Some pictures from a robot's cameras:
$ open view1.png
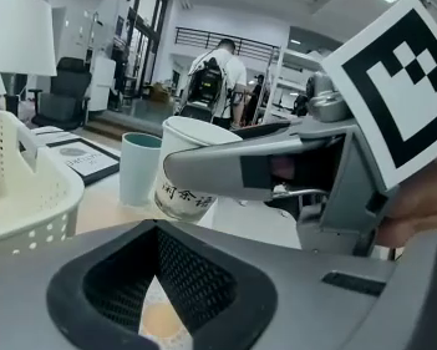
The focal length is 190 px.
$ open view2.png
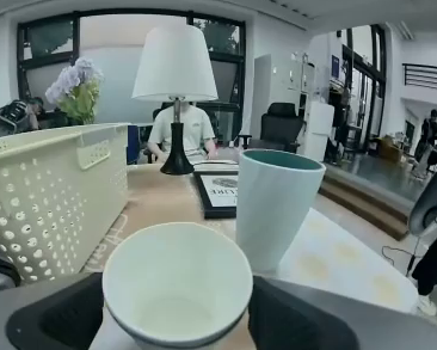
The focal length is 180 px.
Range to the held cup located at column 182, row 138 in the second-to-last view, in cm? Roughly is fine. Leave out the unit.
14
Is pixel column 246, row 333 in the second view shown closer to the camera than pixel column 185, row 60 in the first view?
yes
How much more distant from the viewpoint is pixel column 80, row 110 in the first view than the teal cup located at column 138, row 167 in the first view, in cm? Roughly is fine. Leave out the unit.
129
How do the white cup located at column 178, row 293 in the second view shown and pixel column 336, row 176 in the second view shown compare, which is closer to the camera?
white cup located at column 178, row 293 in the second view shown
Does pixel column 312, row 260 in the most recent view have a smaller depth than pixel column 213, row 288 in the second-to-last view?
no
